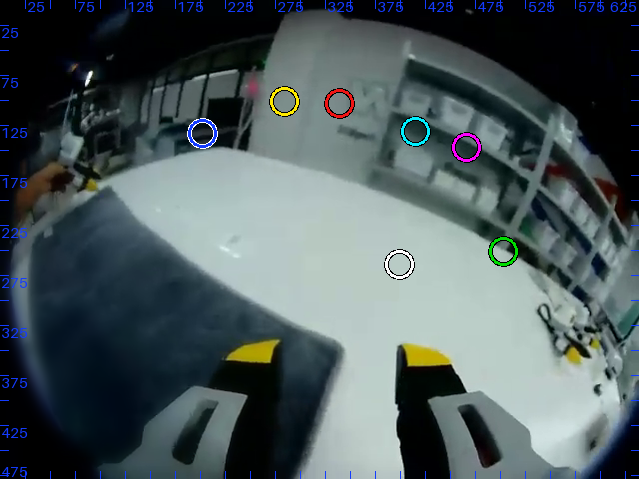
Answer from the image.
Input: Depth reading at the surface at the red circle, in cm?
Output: 204 cm
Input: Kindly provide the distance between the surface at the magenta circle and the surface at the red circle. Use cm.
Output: 153 cm
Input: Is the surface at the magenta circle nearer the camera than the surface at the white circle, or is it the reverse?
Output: The surface at the white circle
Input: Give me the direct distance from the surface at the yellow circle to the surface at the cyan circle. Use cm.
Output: 157 cm
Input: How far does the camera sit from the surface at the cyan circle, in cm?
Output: 193 cm
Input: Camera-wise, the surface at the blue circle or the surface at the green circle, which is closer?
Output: The surface at the green circle
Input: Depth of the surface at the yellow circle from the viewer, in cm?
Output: 204 cm
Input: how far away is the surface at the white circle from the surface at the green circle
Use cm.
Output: 66 cm
